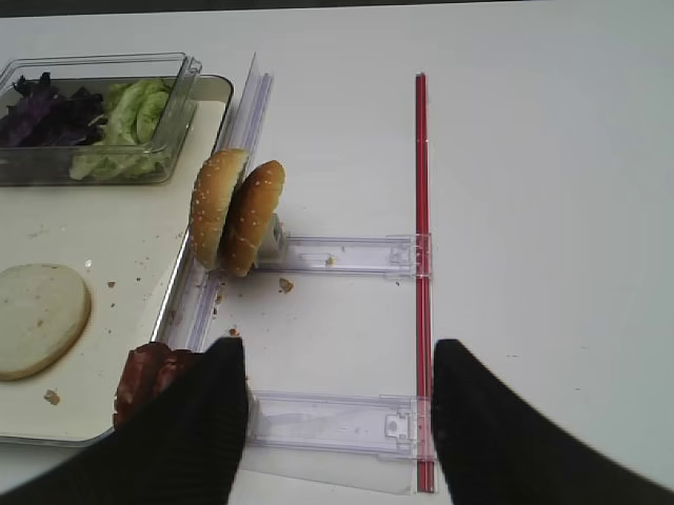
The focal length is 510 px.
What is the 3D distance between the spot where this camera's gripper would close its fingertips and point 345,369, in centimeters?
24.3

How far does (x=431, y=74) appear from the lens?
54.0 centimetres

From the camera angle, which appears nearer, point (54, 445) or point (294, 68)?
point (54, 445)

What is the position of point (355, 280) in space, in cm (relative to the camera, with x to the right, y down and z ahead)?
(1.2, 3.4, 39.7)

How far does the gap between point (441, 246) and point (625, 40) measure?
338mm

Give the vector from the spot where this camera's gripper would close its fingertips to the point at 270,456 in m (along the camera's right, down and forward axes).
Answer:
(-0.044, 0.105, 0.206)

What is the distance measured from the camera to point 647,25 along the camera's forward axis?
1.839 feet

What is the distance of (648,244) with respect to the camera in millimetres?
395

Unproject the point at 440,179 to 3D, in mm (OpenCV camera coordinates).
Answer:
(89, -50, 452)

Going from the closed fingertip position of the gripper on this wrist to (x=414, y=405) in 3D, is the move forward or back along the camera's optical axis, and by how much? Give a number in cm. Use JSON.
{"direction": "forward", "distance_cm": 21.7}

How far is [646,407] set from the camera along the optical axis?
324 mm

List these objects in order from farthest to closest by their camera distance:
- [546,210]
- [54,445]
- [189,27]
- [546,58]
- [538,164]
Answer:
[189,27], [546,58], [538,164], [546,210], [54,445]

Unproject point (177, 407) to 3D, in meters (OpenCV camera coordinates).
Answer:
(-0.027, 0.028, 0.086)

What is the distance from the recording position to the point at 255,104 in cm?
53.2

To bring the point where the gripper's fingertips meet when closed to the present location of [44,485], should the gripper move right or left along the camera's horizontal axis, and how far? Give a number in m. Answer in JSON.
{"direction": "left", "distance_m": 0.037}

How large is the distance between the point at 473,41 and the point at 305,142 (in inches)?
9.07

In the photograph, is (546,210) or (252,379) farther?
(546,210)

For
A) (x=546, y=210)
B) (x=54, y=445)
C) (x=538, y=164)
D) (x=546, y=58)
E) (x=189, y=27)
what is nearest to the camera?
(x=54, y=445)

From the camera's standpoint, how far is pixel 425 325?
1.212 ft

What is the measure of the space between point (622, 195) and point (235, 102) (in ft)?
1.23

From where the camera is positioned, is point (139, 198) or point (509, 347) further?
point (139, 198)

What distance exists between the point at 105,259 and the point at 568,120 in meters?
0.43

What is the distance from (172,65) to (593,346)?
1.477ft

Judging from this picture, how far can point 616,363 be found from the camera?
343 mm

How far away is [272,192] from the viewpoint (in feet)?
1.14

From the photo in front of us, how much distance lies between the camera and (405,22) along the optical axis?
0.60 metres

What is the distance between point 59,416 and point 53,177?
0.23m
